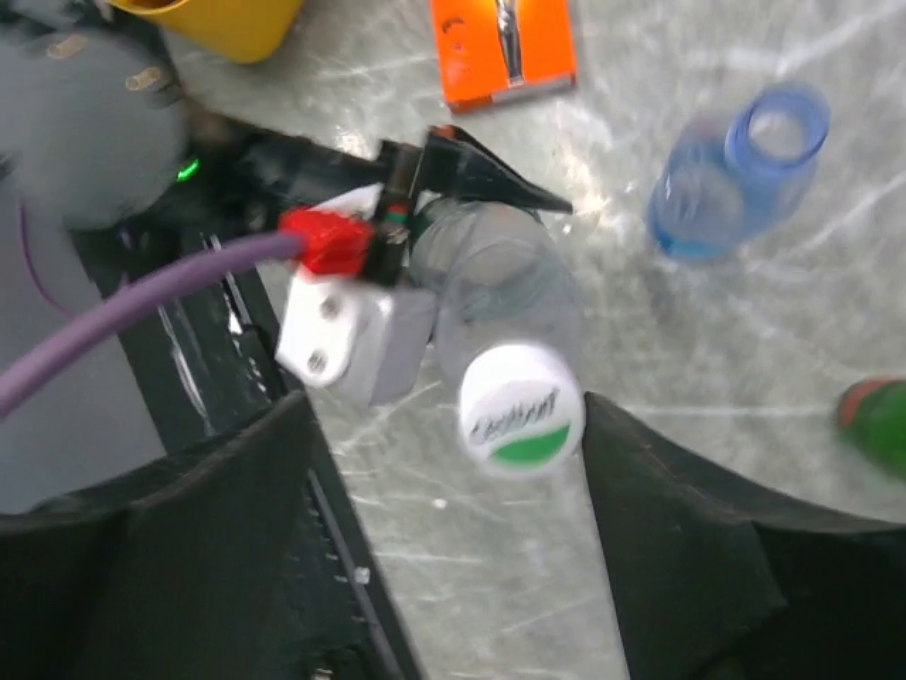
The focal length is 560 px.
Input: How much jaw opening does the white bottle cap at (520,424) require? [cm] Digits only.
Output: 3.0
Input: Which is more close to camera, the blue-labelled bottle at (738,176) or the green bottle at (872,404)?
Output: blue-labelled bottle
Input: What's the 3D distance the white bottle cap at (520,424) to the green bottle at (872,404)? [cm] Digits only.
Output: 32.6
Input: What's the distance from my viewpoint to the white bottle cap at (520,424)? [cm] Digits only.
Output: 13.5
